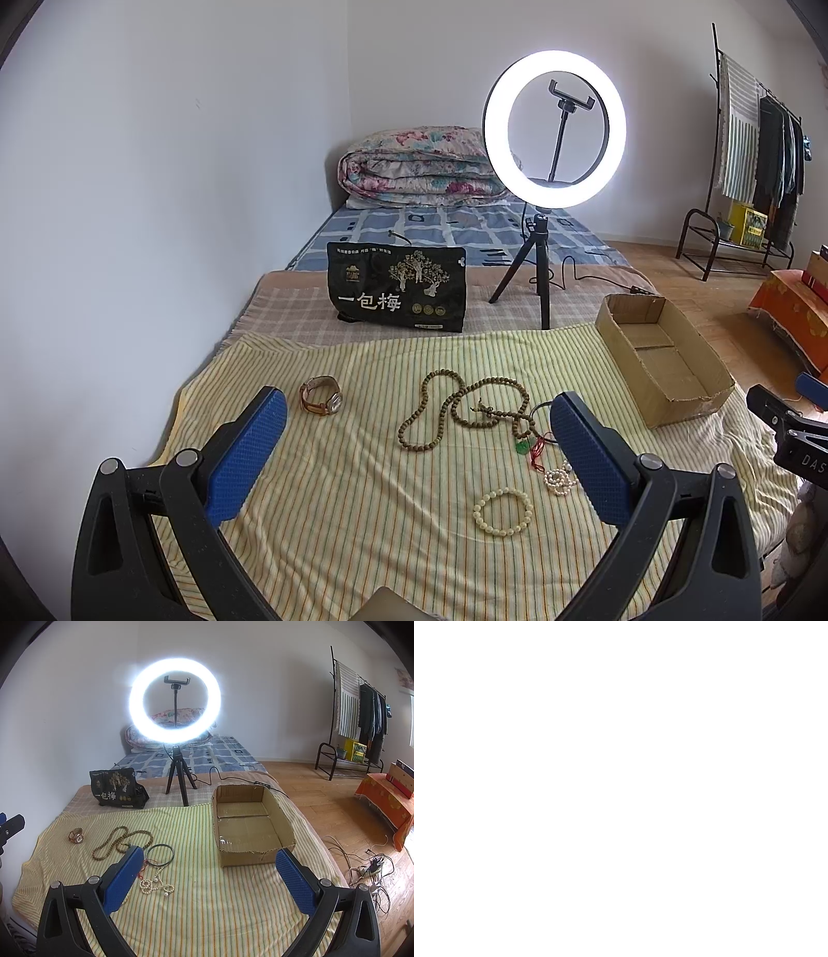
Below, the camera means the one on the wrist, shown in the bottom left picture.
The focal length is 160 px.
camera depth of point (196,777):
70.1 cm
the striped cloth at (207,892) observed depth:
27.2 cm
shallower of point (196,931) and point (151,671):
point (196,931)
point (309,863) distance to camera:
30.1 cm
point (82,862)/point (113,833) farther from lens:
point (113,833)
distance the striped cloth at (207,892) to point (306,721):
213.1 cm
